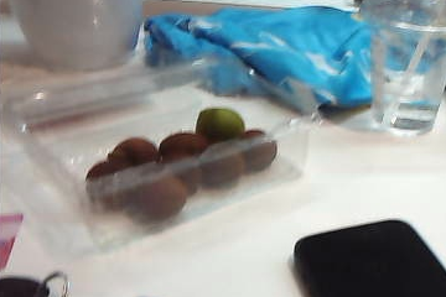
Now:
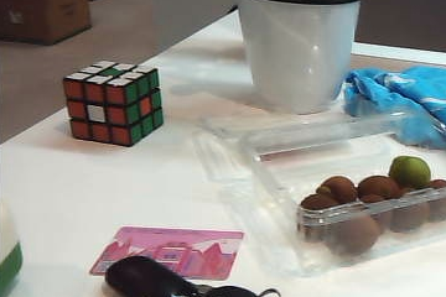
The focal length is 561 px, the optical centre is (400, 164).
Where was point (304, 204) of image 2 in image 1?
[92, 174]
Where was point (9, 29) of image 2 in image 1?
out of view
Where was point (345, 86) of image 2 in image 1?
[142, 35]
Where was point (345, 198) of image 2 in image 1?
[143, 161]
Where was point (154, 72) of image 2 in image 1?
out of view
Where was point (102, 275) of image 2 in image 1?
out of view
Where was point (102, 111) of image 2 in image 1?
out of view
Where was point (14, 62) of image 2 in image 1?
out of view
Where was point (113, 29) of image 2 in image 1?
out of view
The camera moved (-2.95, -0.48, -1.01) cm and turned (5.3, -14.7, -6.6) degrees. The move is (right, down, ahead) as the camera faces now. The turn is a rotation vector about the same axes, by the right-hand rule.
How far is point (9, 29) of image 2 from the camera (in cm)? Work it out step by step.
Same point in image 1: out of view, so can't triangulate
Depth ≈ 272.1 cm
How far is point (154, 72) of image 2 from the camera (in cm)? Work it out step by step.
Same point in image 1: out of view, so can't triangulate
Depth ≈ 52.8 cm
